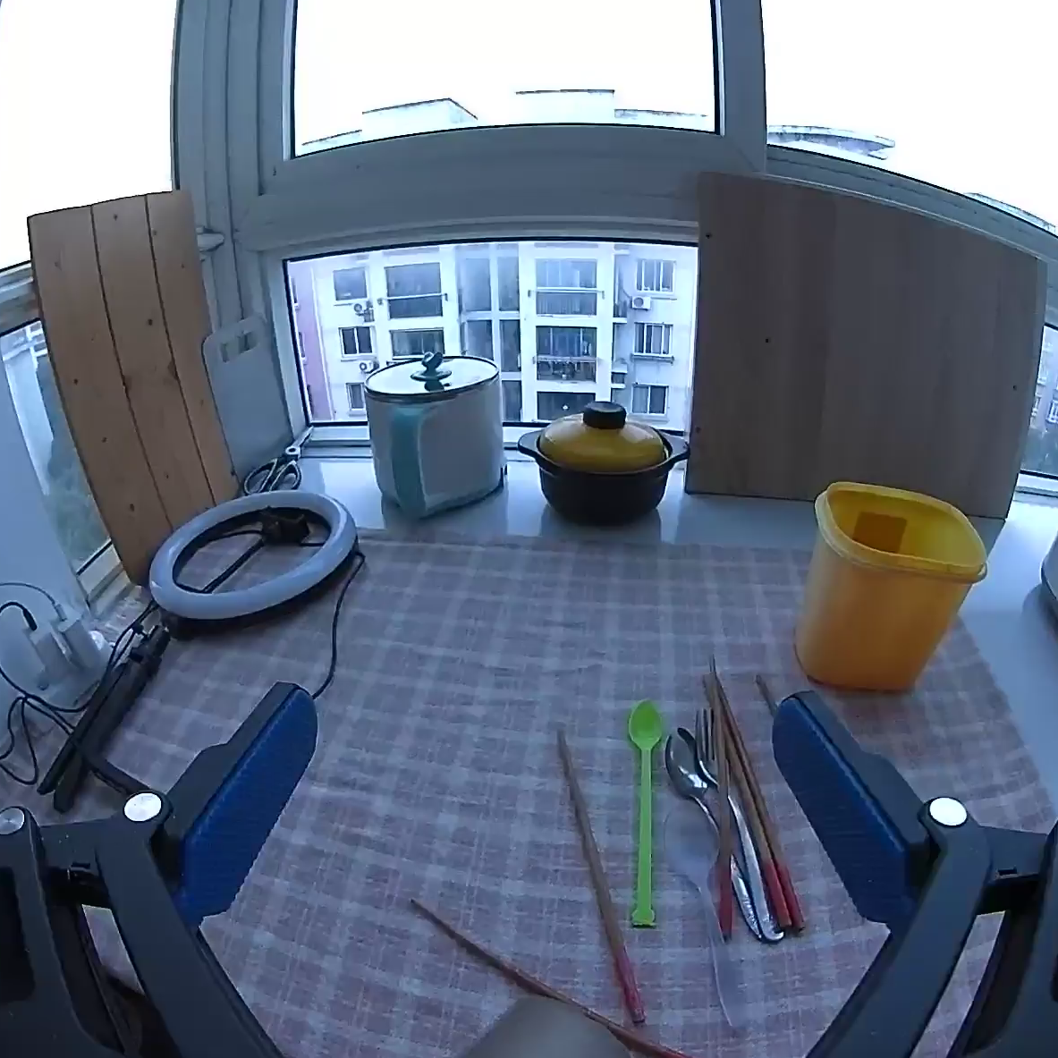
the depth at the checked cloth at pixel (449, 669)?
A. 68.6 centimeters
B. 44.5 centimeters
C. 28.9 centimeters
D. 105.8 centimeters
B
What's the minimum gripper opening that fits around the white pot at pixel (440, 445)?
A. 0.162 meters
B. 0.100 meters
A
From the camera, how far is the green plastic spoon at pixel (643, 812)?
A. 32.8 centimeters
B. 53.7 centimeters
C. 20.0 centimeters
A
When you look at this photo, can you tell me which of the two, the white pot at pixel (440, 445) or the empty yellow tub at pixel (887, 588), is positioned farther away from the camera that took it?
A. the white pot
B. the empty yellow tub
A
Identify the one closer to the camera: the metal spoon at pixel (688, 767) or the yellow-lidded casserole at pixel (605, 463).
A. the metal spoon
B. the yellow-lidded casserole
A
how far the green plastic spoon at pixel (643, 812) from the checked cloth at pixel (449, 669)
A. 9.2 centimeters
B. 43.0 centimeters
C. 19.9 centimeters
C
